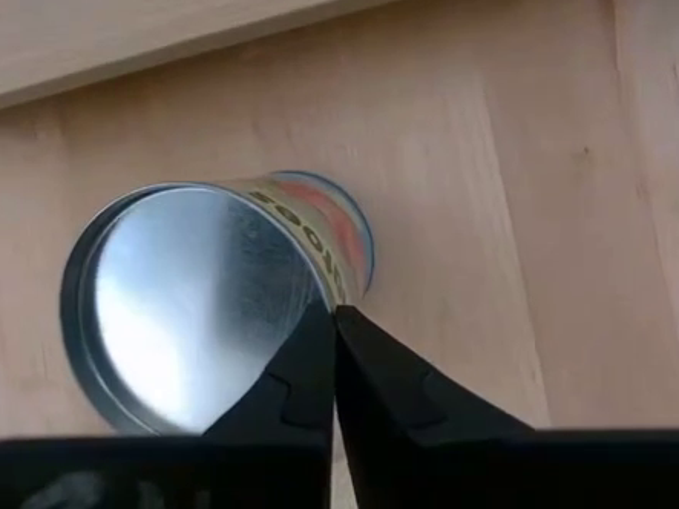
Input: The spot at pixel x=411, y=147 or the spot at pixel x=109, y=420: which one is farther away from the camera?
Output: spot at pixel x=411, y=147
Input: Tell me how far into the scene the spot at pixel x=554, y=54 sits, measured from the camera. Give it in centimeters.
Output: 20
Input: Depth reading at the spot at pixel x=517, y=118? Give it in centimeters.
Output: 20
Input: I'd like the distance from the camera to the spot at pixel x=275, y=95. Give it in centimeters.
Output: 21
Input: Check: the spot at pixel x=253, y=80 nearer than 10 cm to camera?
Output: Nope.
